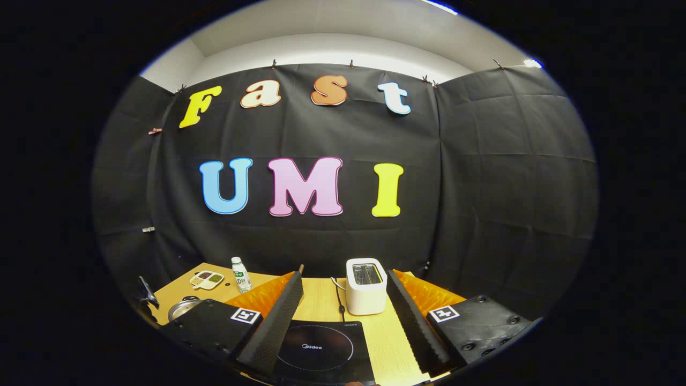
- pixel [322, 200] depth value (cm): 86.0
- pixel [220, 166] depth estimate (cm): 73.2
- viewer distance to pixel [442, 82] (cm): 84.0
